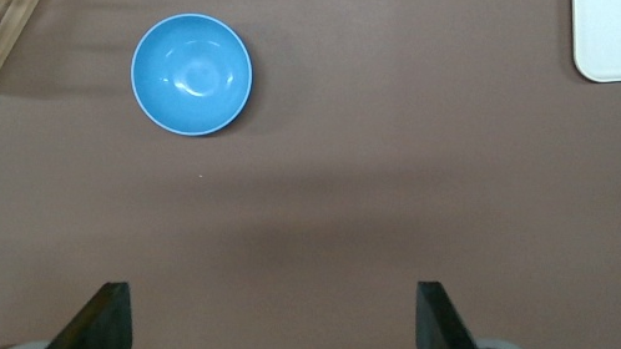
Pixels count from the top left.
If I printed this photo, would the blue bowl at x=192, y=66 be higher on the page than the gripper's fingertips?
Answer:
yes
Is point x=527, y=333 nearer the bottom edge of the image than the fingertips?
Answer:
yes
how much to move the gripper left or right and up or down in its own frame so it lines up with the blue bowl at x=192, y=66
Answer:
4.9 in left / 3.1 in up
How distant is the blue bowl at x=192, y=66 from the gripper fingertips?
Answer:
17.2 in
